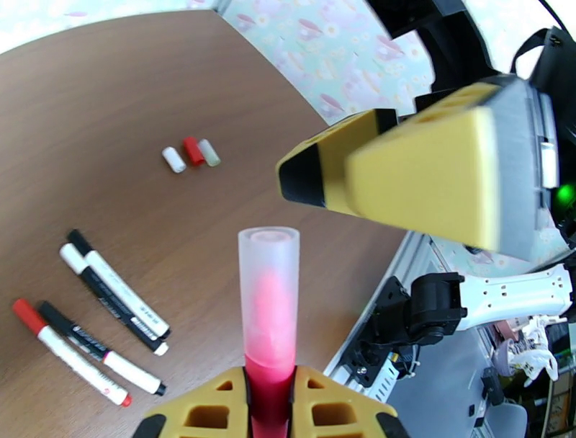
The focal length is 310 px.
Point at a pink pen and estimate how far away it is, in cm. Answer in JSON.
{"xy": [268, 250], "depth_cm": 6.7}
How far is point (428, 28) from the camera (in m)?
0.102
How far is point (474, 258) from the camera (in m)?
0.586
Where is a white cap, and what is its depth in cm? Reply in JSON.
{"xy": [171, 154], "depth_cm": 35.4}
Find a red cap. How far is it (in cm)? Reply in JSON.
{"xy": [32, 323], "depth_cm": 19.6}
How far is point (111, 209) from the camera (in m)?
0.297
